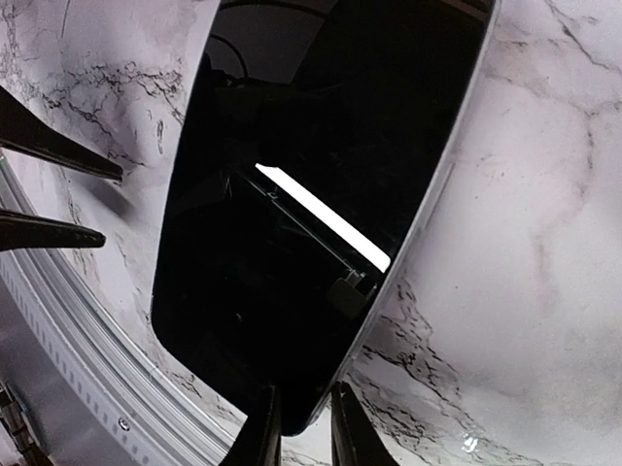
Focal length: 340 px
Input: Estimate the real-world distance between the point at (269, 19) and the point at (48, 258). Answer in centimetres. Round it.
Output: about 20cm
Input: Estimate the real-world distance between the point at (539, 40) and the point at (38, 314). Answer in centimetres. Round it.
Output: about 33cm
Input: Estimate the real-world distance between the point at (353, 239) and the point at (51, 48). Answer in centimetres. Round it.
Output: about 21cm
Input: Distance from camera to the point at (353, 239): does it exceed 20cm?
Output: no
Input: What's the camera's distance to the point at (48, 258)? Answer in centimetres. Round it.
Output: about 18cm
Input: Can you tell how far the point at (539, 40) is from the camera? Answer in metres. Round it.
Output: about 0.06m
